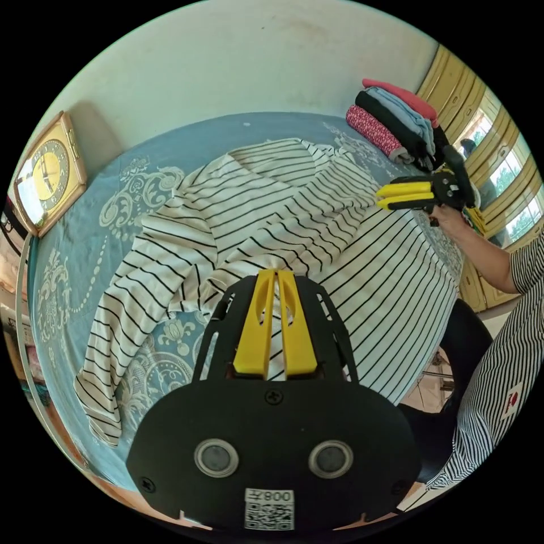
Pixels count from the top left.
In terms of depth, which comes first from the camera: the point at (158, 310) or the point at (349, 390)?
the point at (349, 390)

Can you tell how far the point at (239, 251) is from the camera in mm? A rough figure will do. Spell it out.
two hundred sixty millimetres

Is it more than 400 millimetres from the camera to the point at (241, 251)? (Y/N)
N

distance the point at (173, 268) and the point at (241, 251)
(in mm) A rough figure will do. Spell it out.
one hundred sixteen millimetres

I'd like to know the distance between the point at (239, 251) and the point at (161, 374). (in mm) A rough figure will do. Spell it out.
two hundred forty-three millimetres

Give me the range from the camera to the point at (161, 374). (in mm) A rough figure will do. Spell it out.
one hundred eighty-six millimetres

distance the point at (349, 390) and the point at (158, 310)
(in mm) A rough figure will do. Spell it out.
two hundred fifty-three millimetres

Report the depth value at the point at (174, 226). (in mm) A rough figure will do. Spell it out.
two hundred forty-two millimetres

